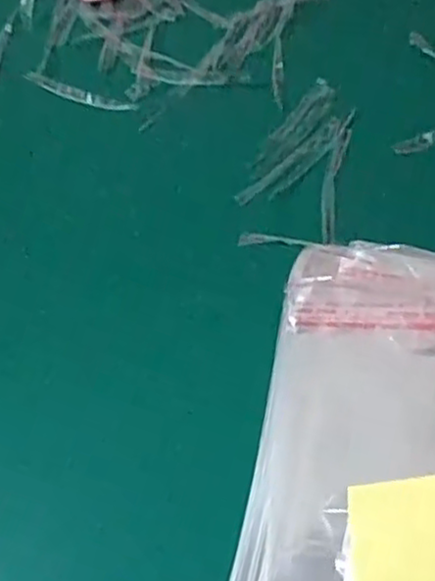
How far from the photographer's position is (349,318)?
305 mm

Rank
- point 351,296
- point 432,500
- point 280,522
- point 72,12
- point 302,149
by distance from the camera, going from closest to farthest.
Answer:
1. point 432,500
2. point 280,522
3. point 351,296
4. point 302,149
5. point 72,12

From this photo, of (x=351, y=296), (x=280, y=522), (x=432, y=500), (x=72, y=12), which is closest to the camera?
(x=432, y=500)

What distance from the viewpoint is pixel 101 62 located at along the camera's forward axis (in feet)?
1.33

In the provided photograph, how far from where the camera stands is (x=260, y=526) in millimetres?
277

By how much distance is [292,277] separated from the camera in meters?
0.32

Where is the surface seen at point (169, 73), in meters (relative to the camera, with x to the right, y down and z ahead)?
(-0.025, -0.117, 0.397)

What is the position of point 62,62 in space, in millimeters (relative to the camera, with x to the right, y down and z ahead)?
(-83, -124, 408)

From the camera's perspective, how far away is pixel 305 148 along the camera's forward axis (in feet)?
1.18

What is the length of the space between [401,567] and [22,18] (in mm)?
351

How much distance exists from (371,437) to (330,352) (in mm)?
41

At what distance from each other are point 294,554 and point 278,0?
29.8 centimetres

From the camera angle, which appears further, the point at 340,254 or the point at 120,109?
the point at 120,109

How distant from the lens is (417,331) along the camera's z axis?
295mm

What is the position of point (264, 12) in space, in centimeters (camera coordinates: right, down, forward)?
(2.7, -15.5, 40.5)

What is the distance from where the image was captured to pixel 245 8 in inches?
16.23

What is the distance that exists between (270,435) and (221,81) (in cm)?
19.4

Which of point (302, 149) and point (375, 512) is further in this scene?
point (302, 149)

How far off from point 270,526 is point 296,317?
0.09 meters

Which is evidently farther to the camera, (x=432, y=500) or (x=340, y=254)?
(x=340, y=254)

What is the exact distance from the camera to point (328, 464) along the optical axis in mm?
280

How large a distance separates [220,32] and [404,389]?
22.7 centimetres

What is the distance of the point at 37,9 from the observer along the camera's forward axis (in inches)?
16.56
